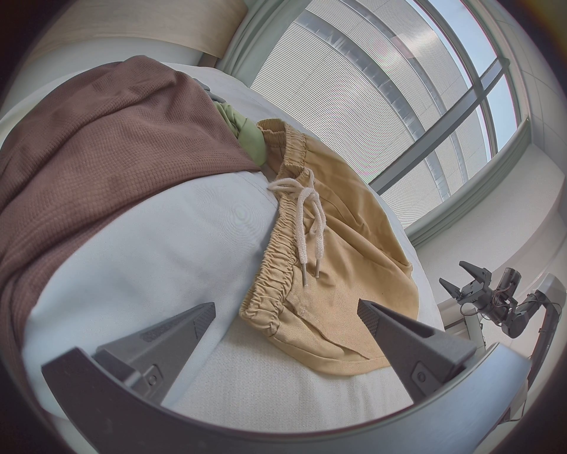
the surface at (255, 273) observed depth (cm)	11.4
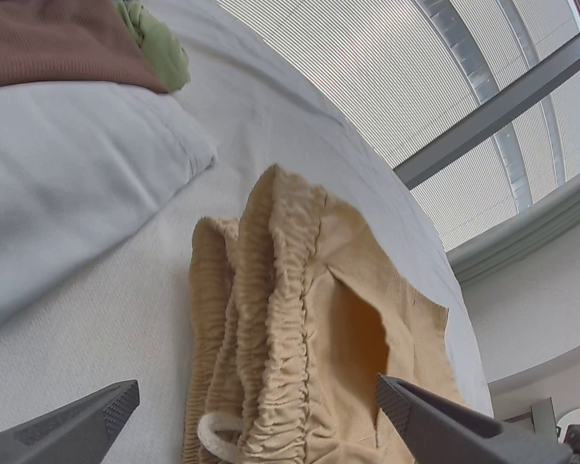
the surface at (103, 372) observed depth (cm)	7.8
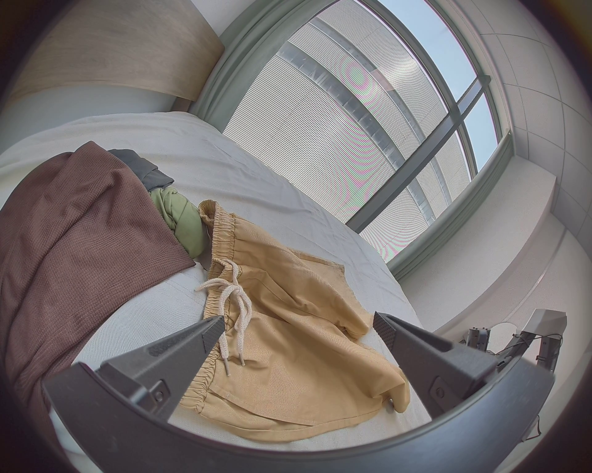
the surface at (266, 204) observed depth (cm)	51.4
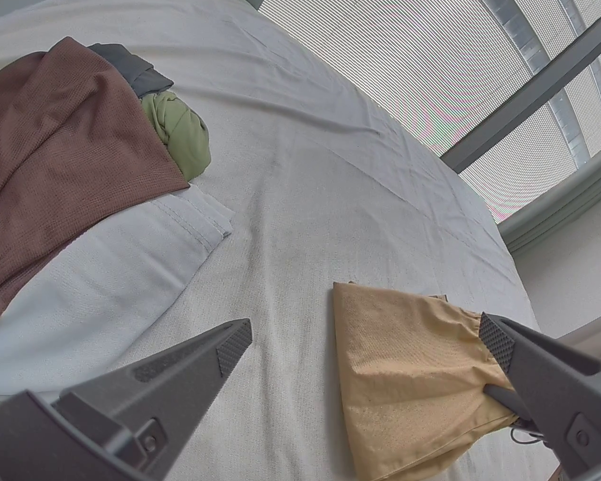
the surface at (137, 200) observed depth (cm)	22.0
